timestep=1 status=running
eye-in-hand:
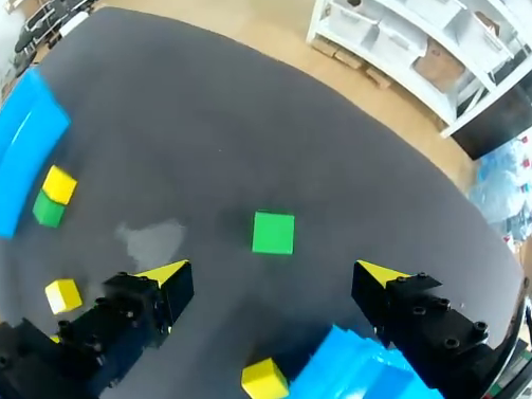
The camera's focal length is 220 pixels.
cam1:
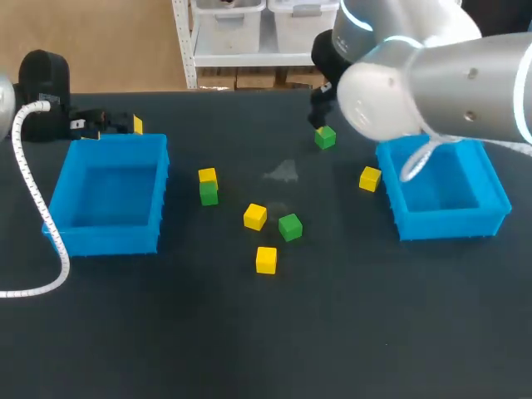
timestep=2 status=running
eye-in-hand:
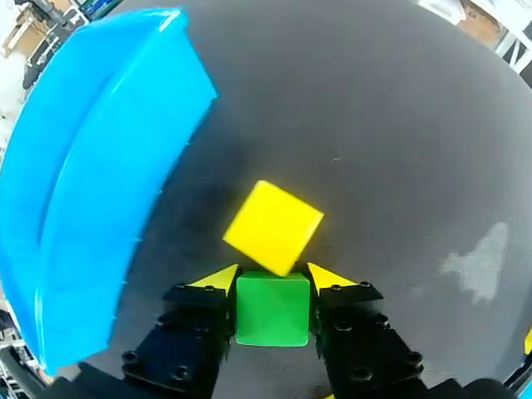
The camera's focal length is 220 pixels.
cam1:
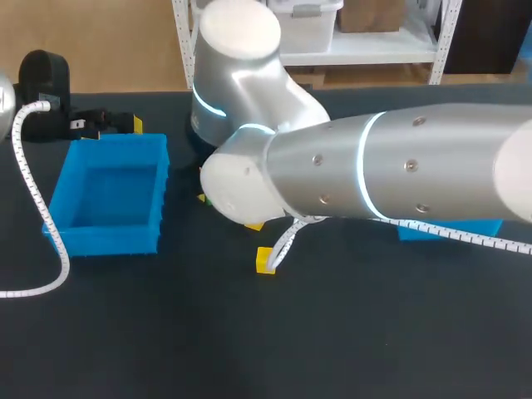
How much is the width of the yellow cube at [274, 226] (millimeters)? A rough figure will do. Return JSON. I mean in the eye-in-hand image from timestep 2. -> {"value_mm": 29}
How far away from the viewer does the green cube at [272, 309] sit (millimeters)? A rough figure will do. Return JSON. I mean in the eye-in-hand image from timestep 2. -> {"value_mm": 86}
